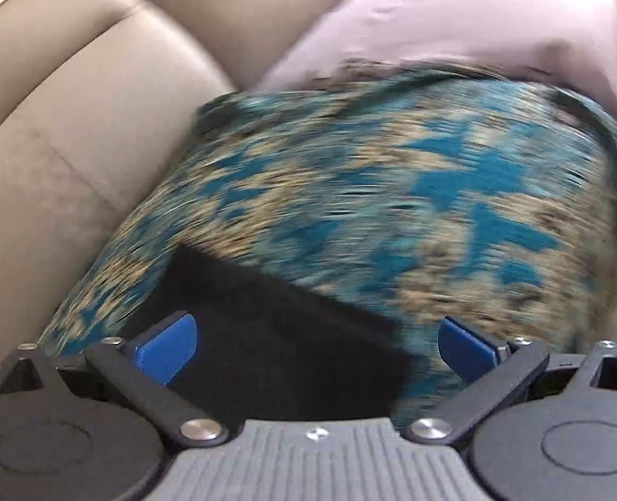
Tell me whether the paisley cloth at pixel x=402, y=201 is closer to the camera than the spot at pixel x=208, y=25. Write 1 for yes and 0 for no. 1
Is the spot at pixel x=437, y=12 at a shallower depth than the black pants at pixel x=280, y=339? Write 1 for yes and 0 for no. 0
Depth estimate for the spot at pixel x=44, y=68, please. about 45.4 cm
